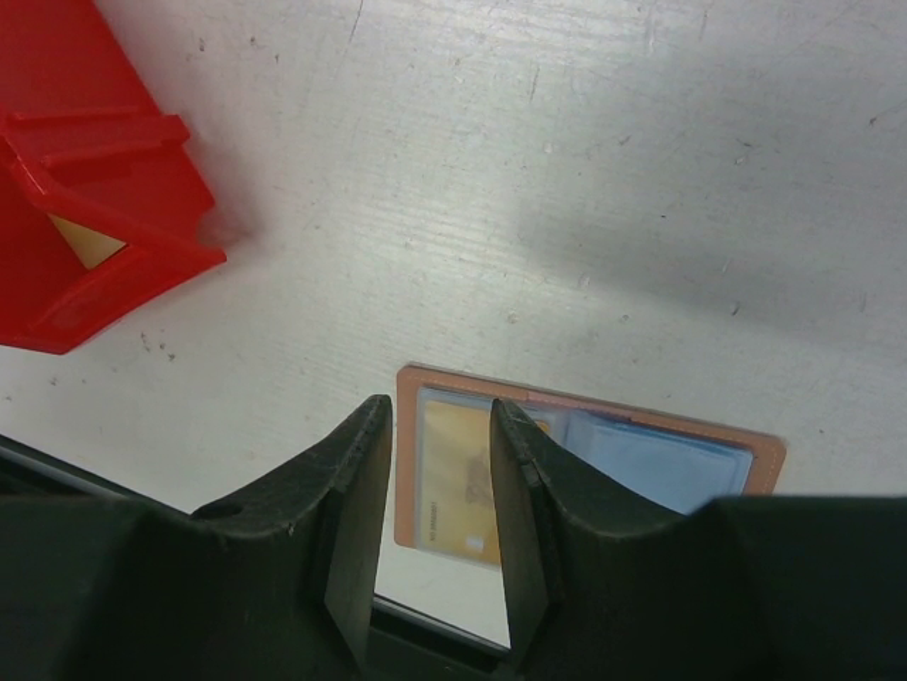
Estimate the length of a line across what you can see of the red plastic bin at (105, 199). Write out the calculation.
Real size ≈ 12.2 cm
Edge pixels: (112, 34), (112, 321)
Size in the image = 321 − 34 = 287 px
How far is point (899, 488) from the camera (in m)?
0.207
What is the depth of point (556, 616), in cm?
6.6
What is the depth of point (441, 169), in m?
0.209
